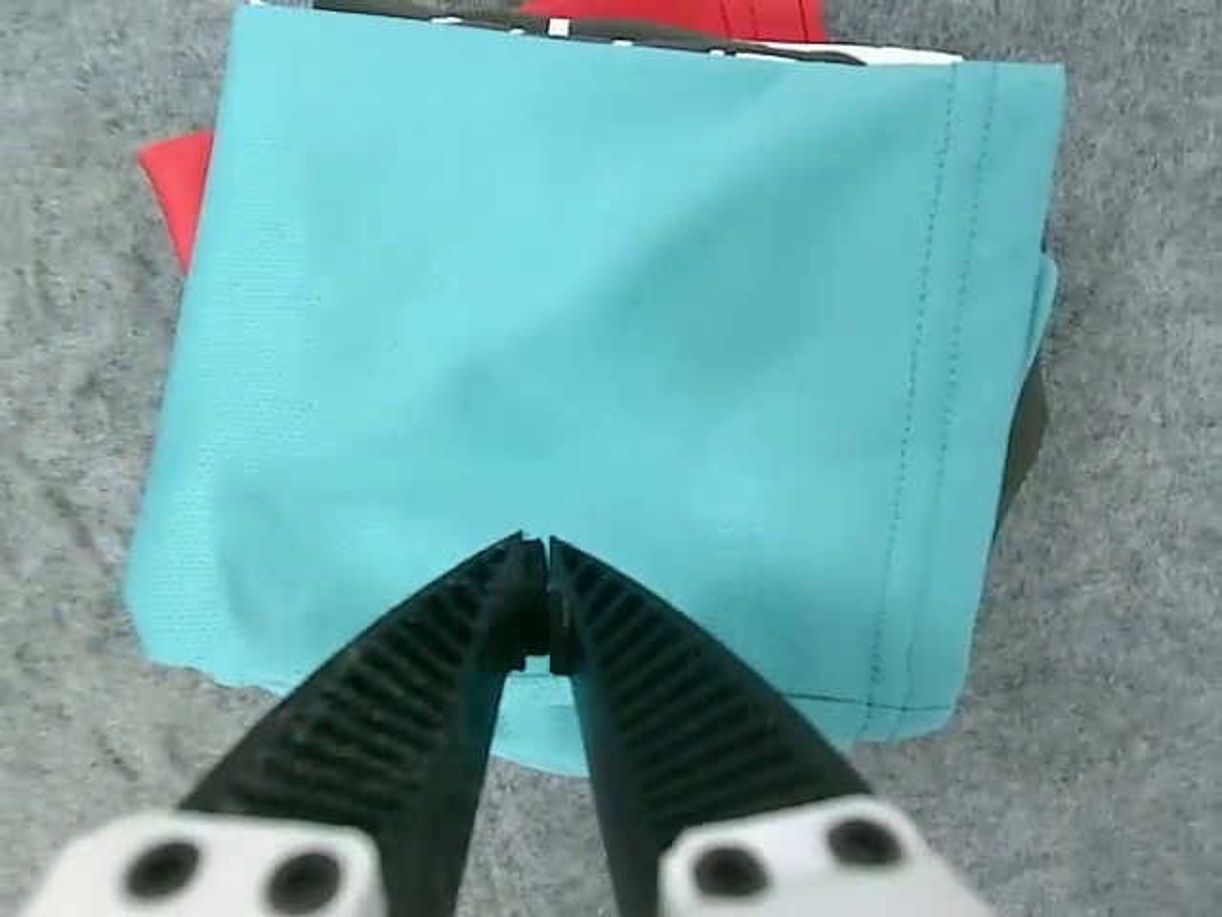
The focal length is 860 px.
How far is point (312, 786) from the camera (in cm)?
8.5
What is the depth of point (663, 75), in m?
0.17
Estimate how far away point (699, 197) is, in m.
0.17
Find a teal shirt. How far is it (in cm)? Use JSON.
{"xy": [571, 287], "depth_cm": 16.7}
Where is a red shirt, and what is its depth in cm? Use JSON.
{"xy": [168, 163], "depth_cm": 21.9}
